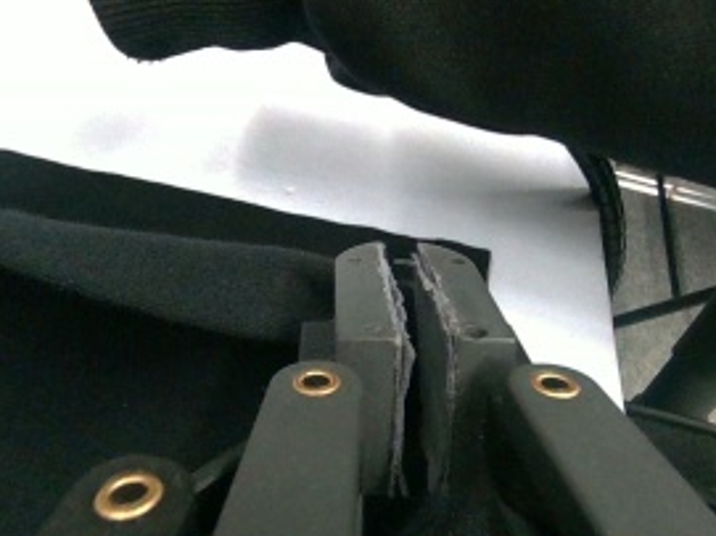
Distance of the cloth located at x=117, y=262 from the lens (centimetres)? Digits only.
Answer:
15.9
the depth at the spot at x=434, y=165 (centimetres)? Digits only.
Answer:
23.0
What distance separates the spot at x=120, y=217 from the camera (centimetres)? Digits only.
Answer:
18.7
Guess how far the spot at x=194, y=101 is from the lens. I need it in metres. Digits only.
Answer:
0.228
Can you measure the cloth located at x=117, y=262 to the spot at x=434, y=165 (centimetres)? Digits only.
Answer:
12.8
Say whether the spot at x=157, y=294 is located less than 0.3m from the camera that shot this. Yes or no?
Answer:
yes
